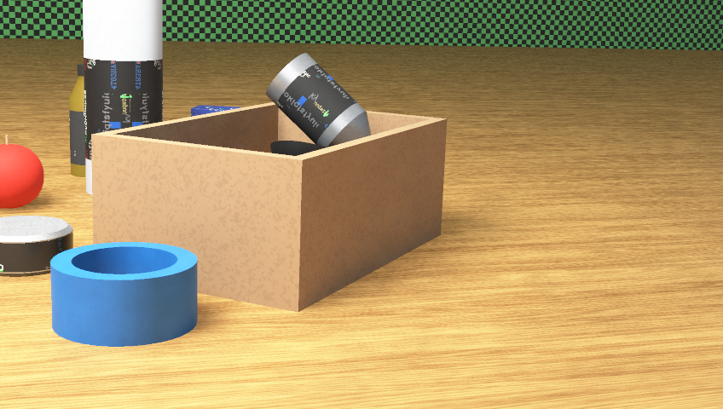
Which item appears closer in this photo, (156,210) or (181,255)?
(181,255)

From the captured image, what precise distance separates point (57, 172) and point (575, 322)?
0.763 m

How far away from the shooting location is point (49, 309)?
81.0cm

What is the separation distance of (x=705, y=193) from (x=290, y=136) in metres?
0.567

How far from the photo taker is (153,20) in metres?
1.187

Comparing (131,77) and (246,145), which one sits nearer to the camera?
(246,145)

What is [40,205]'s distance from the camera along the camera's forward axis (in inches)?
45.44

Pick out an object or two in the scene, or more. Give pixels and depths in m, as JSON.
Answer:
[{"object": "bottle", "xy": [318, 103], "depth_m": 0.985}]

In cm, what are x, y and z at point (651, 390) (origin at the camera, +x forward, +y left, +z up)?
(69.4, -18.9, -12.2)

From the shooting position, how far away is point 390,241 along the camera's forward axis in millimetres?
974

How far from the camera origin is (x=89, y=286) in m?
0.729

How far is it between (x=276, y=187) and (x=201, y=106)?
549mm

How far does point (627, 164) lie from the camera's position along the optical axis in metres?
1.557

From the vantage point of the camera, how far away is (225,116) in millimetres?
1043

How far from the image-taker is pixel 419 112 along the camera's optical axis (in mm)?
2072

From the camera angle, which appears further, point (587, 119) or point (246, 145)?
point (587, 119)

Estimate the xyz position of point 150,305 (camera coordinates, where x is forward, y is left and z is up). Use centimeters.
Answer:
(73.8, 14.6, -7.0)

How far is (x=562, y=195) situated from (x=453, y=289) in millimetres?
454
